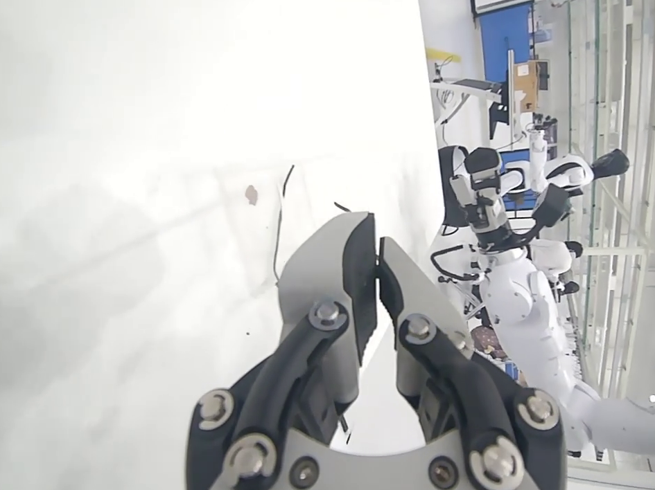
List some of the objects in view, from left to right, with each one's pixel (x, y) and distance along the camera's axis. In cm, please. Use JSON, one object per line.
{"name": "blue panel", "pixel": [502, 31], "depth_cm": 479.5}
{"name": "cardboard box", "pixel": [525, 80], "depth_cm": 228.4}

